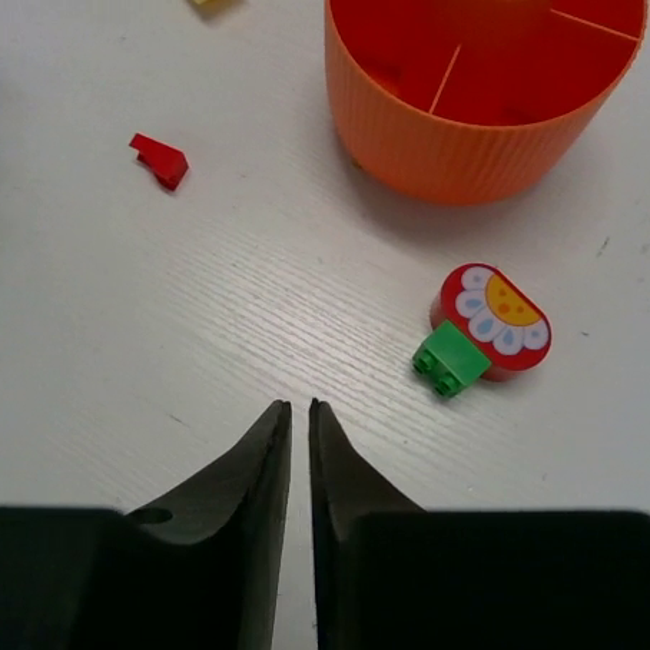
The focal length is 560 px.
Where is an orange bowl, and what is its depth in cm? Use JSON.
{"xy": [481, 103], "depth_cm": 29.2}
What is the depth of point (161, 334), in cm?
31.6
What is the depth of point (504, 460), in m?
0.299
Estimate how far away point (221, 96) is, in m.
0.351
